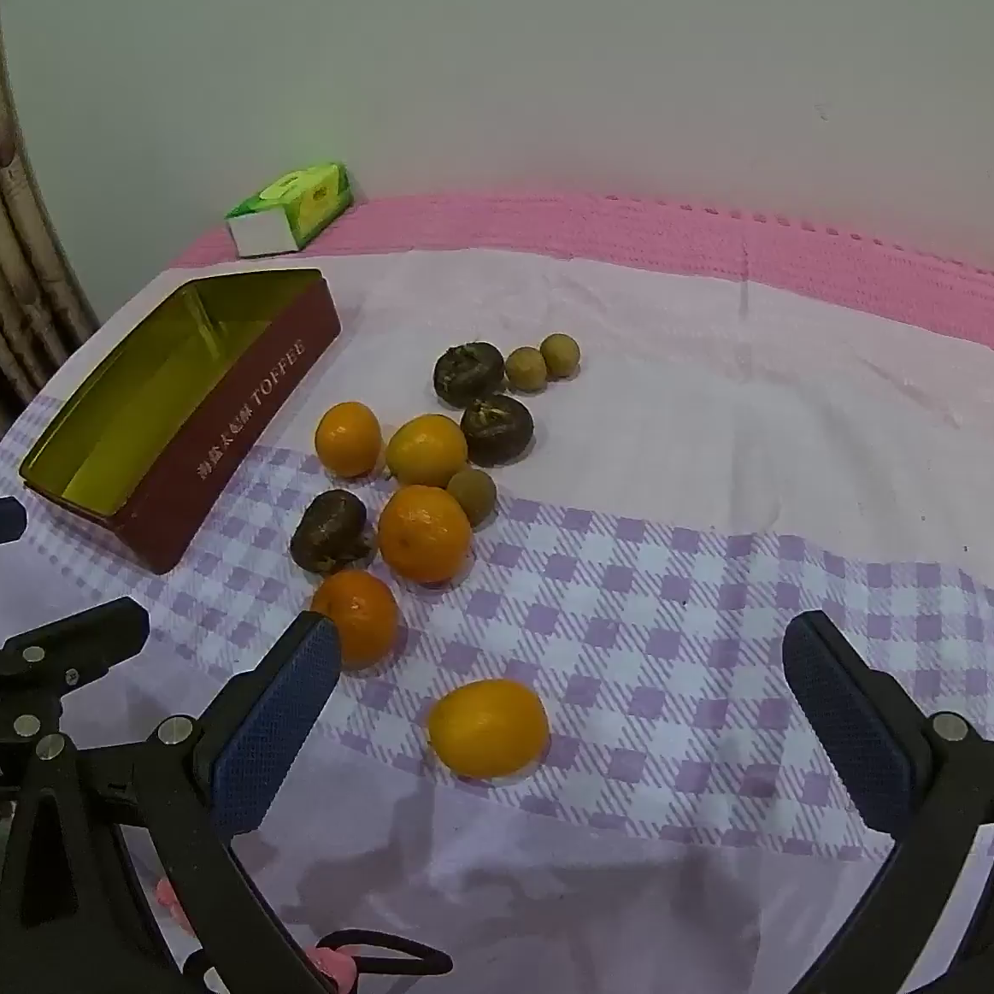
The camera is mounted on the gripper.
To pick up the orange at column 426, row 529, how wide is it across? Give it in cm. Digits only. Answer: 4.0
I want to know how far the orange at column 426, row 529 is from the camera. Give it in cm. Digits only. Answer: 20.6
